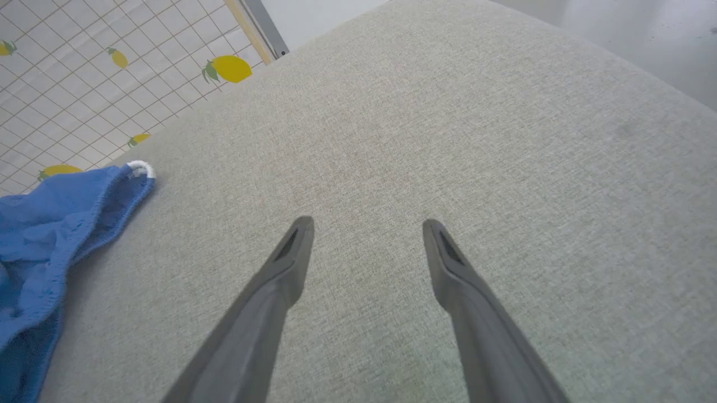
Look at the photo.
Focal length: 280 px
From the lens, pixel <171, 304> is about 6.6 in away.
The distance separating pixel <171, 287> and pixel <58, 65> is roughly 31.3 in.
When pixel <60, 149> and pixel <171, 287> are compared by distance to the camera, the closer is pixel <171, 287>.
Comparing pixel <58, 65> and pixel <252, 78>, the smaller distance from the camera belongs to pixel <252, 78>.
